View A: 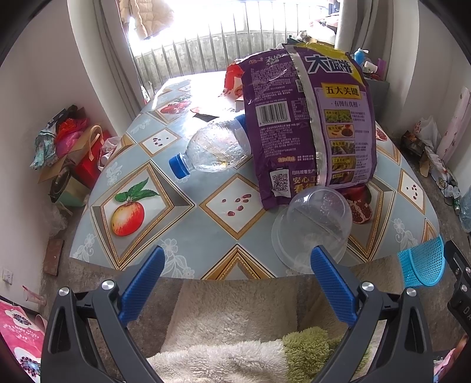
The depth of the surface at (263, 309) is 16 centimeters.
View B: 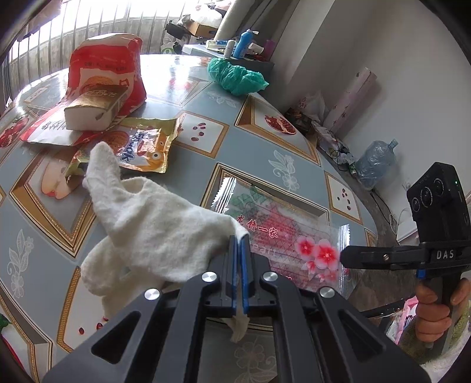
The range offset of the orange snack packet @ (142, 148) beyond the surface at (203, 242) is 4 centimeters.
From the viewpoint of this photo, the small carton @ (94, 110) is 11 centimeters away.
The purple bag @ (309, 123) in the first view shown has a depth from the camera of 14 centimeters.
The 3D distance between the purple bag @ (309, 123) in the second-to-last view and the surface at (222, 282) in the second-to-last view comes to 17 centimeters.
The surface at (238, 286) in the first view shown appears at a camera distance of 17 centimeters.
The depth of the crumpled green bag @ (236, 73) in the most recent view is 25 centimeters.
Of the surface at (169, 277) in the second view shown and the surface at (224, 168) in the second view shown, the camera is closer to the surface at (169, 277) in the second view shown.
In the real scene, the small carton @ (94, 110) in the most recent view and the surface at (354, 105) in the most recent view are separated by 168 centimeters, point to point.
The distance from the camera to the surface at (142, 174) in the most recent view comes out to 13 centimeters.
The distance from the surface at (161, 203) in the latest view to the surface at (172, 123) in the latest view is 10 centimeters.
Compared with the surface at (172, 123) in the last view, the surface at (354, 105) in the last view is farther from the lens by 97 centimeters.
